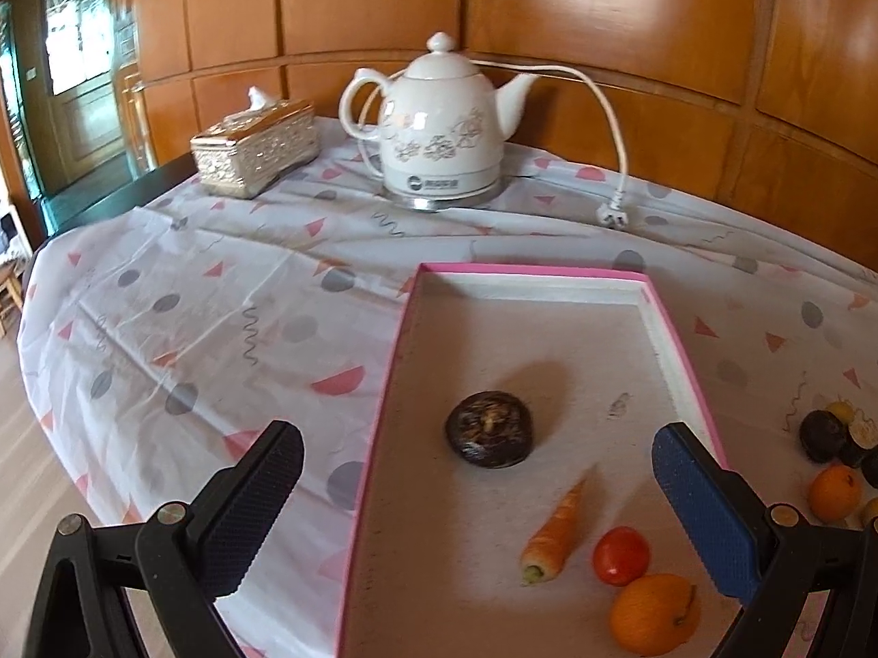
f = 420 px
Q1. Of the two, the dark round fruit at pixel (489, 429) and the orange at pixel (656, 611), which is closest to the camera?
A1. Looking at the dark round fruit at pixel (489, 429) and the orange at pixel (656, 611), what sits nearer the lens is the orange.

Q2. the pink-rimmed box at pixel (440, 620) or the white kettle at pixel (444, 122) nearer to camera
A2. Out of the pink-rimmed box at pixel (440, 620) and the white kettle at pixel (444, 122), closest to the camera is the pink-rimmed box.

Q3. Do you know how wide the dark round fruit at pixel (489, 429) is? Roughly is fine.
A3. To fit around the dark round fruit at pixel (489, 429), the fingers should spread 2 inches.

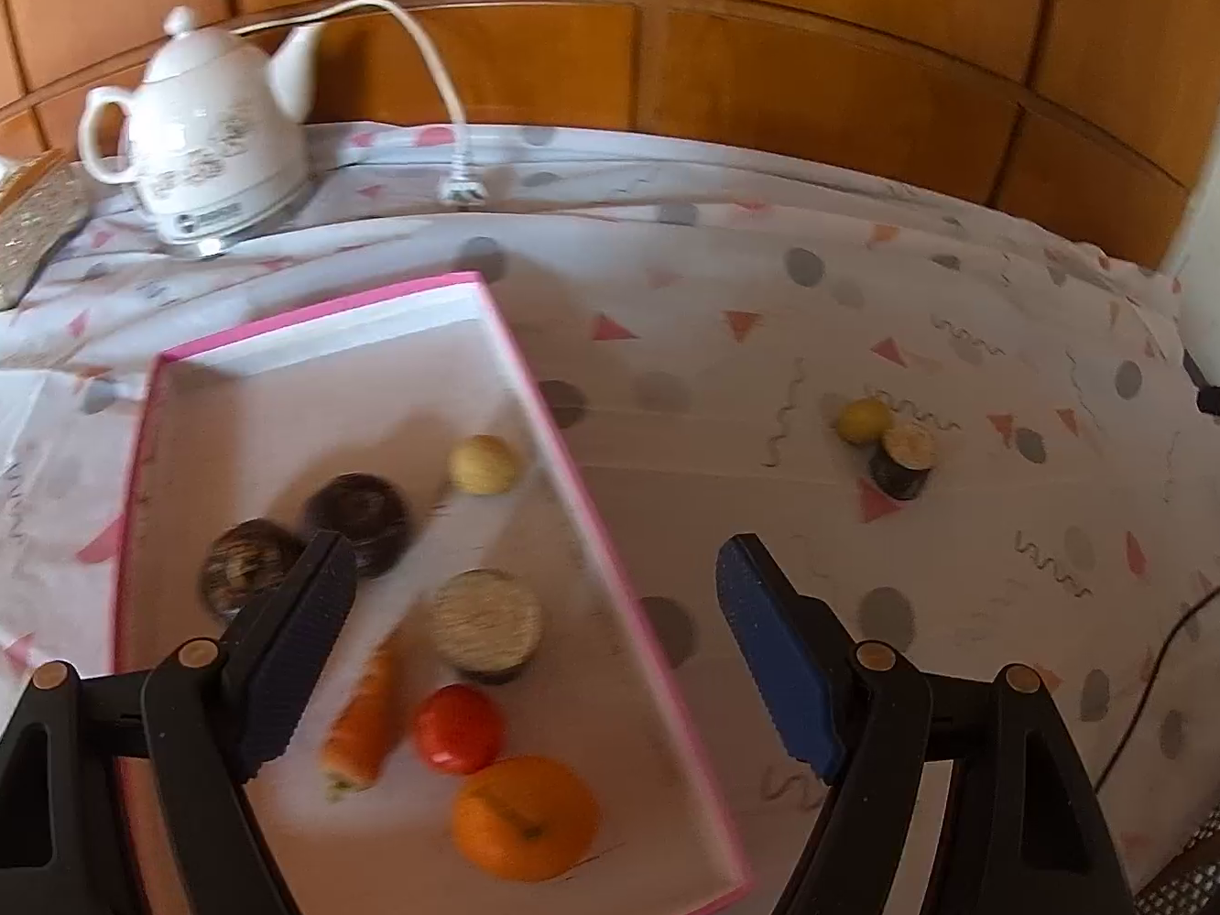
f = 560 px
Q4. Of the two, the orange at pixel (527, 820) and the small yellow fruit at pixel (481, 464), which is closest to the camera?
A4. Looking at the orange at pixel (527, 820) and the small yellow fruit at pixel (481, 464), what sits nearer the lens is the orange.

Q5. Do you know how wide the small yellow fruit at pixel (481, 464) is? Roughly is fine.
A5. To fit around the small yellow fruit at pixel (481, 464), the fingers should spread 1 inch.

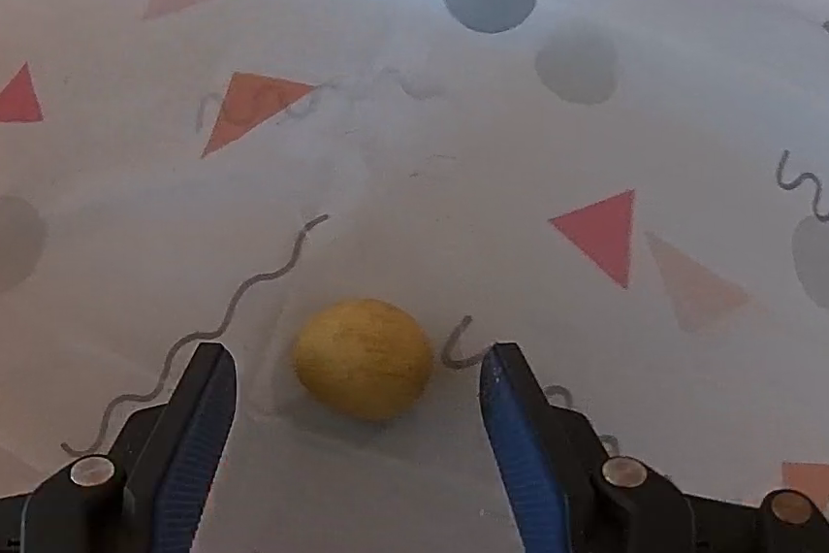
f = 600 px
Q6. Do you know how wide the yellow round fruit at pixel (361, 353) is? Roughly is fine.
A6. To fit around the yellow round fruit at pixel (361, 353), the fingers should spread 1 inch.

